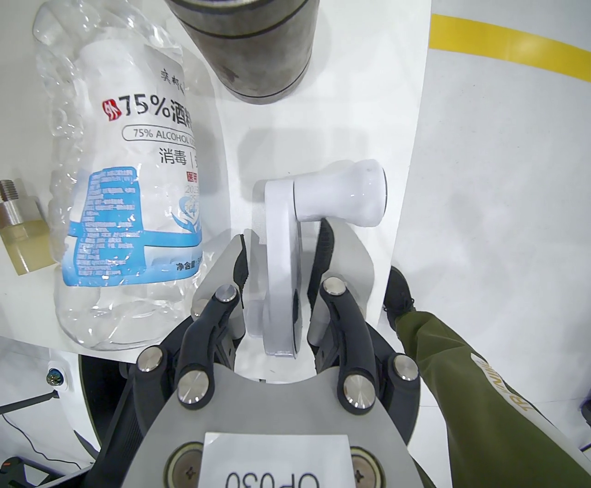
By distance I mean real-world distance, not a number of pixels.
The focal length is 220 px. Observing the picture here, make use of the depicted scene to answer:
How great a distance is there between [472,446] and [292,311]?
42.2 cm

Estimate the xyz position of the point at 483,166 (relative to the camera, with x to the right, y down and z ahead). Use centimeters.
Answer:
(64.1, -23.8, 62.5)

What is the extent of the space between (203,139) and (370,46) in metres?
0.097

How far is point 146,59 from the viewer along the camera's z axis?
0.242 ft

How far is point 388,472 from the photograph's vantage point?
0.146 ft

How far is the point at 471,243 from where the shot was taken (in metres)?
0.685

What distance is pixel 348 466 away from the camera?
1.78 inches

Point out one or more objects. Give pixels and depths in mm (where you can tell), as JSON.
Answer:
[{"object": "white handle", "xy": [342, 198], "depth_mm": 101}, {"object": "clear bottle", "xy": [124, 185]}]

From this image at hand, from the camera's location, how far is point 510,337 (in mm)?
747

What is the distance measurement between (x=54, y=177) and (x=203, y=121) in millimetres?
102

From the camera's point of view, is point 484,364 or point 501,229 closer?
point 484,364

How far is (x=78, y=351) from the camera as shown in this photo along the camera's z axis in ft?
0.564

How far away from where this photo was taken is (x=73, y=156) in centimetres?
12.7

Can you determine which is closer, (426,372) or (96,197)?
(96,197)

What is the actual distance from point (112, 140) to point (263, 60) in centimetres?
6.0

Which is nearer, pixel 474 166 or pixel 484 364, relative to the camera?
pixel 484 364

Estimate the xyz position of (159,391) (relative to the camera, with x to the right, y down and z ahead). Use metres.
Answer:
(-0.035, 0.043, 0.064)

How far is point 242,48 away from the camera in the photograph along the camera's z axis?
67 mm
